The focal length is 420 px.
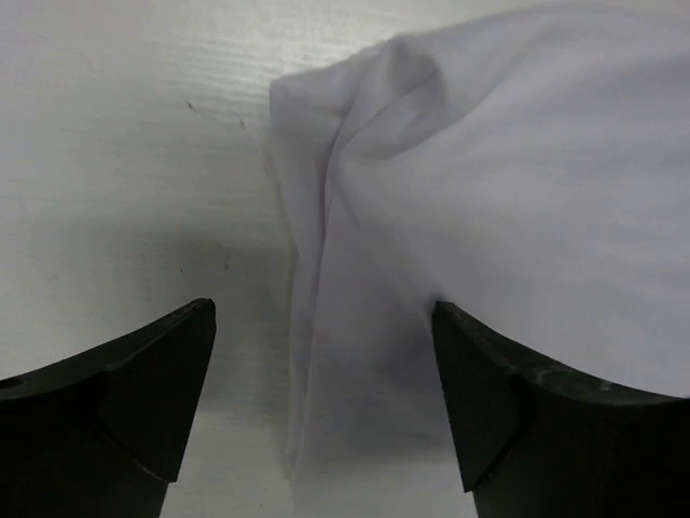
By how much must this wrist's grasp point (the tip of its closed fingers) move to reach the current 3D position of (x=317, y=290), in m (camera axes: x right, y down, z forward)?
(-0.002, -0.006, 0.011)

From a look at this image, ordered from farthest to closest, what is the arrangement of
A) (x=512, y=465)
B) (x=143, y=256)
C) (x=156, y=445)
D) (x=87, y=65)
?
(x=143, y=256) > (x=87, y=65) > (x=156, y=445) > (x=512, y=465)

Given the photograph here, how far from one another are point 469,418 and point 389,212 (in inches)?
2.86

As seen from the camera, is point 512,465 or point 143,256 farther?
point 143,256

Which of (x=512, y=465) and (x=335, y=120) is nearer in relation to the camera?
(x=512, y=465)

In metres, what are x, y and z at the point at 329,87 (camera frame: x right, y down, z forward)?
(-0.003, -0.061, 0.147)

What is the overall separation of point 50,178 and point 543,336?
0.198m

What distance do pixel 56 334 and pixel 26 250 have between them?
0.036m

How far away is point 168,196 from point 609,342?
188mm

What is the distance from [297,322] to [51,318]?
0.099 metres

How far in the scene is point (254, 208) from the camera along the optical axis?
160mm

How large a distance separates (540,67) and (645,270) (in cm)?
9.4

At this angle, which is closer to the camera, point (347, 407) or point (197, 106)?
point (197, 106)

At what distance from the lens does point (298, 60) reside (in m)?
0.145

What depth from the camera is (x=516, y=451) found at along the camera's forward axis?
0.078 meters

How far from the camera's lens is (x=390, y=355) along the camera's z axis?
0.539 ft

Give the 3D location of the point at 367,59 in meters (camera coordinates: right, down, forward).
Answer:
(0.010, -0.070, 0.146)

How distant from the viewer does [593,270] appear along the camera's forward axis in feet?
0.552

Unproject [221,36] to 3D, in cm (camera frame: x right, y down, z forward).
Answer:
(-3.9, -7.6, 14.0)

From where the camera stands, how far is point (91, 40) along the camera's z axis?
5.44 inches

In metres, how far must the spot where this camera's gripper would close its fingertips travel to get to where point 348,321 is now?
0.015

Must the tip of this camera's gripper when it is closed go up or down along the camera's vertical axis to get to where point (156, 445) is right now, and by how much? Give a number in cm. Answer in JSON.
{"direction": "down", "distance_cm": 2.8}

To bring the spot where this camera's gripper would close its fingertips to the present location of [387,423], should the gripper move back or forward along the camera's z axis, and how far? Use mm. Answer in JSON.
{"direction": "forward", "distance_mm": 27}

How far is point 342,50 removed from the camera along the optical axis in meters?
0.145

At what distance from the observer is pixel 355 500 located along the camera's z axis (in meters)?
0.206

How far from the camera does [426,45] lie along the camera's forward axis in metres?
0.140

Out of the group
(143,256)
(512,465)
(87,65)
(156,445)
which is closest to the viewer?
(512,465)
